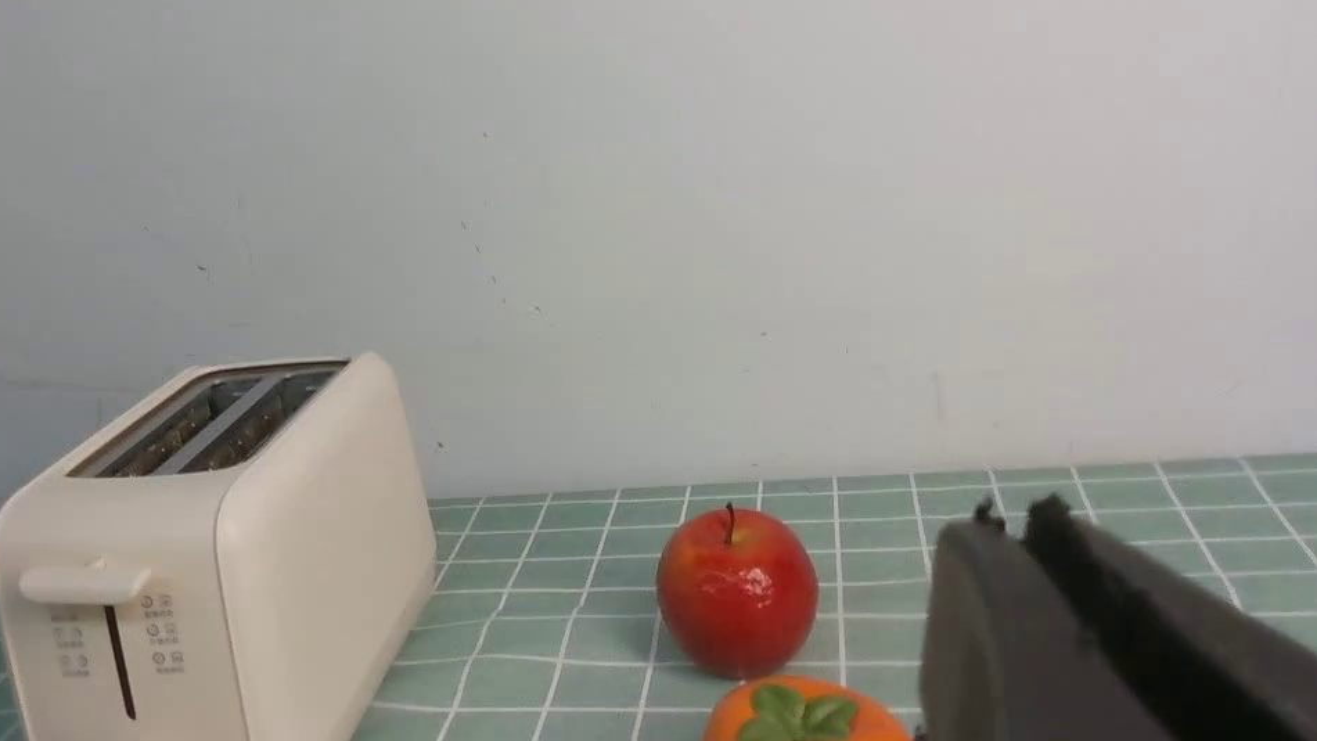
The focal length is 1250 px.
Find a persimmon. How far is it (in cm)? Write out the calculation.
Pixel: (799, 731)
Edge pixels: (705, 729), (905, 729)
Span in pixels = 905 - 705 = 200 px
Actual span ≈ 7.7 cm
Depth = focal length · actual span / span in pixels = 1250 · 7.7 / 200 = 48.1 cm
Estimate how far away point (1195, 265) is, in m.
0.73
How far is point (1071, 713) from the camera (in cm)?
8.2
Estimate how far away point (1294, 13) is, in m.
0.68
